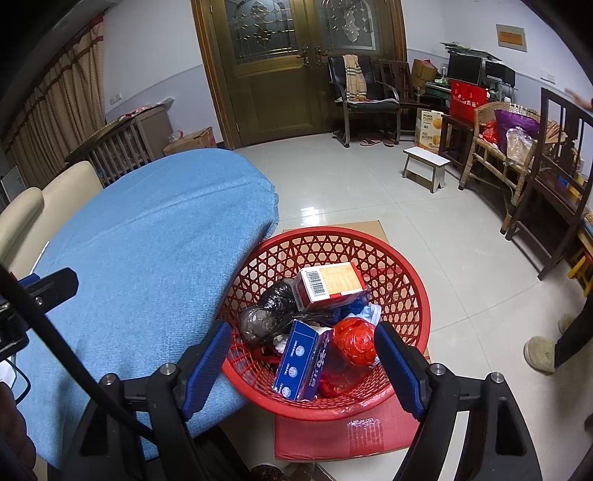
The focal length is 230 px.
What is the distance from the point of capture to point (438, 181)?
4.245 ft

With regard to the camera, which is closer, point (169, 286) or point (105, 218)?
point (169, 286)

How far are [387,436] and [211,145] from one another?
8.507ft

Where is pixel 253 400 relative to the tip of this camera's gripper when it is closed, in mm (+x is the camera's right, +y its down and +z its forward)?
(-42, 85, 40)

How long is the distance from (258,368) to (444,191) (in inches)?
63.23

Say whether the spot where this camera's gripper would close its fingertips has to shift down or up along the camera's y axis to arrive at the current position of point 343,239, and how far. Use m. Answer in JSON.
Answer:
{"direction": "up", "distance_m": 0.067}

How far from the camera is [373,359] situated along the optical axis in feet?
0.751

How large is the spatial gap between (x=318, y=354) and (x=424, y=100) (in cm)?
283.9

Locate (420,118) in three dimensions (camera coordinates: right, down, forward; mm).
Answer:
(1130, -1338, 1616)

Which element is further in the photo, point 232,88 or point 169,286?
point 232,88

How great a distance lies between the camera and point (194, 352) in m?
0.081

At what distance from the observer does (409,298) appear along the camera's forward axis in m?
0.243

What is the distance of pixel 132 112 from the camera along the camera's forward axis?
4.580ft

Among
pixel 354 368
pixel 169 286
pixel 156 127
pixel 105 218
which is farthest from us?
pixel 156 127

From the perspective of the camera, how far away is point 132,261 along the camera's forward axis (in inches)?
9.95

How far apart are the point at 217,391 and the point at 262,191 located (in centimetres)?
27.4

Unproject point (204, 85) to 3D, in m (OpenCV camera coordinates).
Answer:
(-1.011, -1.871, 1.726)

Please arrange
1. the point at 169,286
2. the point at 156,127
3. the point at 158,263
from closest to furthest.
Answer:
the point at 169,286 < the point at 158,263 < the point at 156,127

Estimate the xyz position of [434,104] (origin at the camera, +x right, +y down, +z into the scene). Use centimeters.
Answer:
(149.5, -174.5, 174.7)

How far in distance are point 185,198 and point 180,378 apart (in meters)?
0.353

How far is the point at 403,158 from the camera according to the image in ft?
5.597

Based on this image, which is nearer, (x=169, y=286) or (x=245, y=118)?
(x=169, y=286)

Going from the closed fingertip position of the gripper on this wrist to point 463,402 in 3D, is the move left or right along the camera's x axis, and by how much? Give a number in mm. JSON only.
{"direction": "right", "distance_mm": 56}

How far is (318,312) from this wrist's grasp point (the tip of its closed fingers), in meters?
0.161

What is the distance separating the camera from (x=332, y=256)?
0.331 m

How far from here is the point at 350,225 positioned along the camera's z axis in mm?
498

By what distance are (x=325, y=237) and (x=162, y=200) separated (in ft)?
1.021
